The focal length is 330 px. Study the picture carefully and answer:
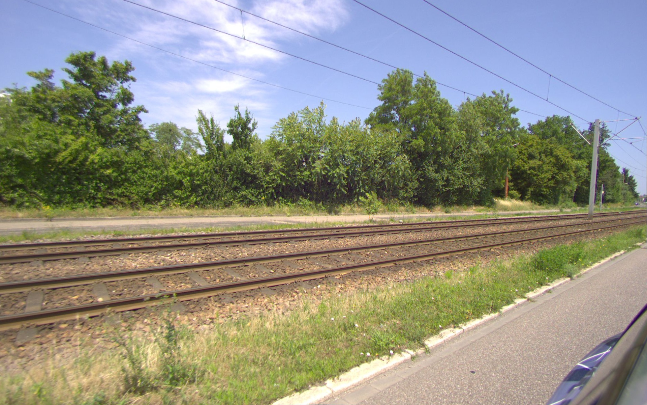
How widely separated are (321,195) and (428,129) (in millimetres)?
11332

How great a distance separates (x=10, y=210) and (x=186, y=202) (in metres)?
6.69

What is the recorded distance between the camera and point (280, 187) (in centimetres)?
2040

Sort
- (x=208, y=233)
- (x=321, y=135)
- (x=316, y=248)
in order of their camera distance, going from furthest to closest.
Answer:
1. (x=321, y=135)
2. (x=208, y=233)
3. (x=316, y=248)

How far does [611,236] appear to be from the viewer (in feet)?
44.6

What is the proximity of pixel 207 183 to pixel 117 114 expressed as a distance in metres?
5.04

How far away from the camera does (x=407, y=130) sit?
2732 cm

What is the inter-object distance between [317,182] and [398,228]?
11.4m

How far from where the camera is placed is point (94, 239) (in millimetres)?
8034

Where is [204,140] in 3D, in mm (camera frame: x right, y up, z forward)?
(-6142, 2991, 17931)

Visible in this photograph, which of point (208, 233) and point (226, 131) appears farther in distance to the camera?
point (226, 131)

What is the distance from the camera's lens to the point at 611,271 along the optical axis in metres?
7.26

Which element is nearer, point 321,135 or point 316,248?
point 316,248

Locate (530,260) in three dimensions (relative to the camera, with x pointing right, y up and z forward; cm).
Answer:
(491, -137, 777)

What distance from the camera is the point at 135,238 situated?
28.1 feet

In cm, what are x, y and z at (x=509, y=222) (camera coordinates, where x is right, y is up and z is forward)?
(1032, -127, 1818)

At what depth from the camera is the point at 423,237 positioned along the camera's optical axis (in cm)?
1149

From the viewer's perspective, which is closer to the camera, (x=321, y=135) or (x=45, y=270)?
(x=45, y=270)

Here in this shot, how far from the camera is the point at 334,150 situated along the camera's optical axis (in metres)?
21.5

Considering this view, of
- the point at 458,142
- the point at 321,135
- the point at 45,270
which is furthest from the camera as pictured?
the point at 458,142

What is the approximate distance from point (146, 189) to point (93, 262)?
1050 cm

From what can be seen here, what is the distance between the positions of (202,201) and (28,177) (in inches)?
274

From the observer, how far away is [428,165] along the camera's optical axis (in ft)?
92.4
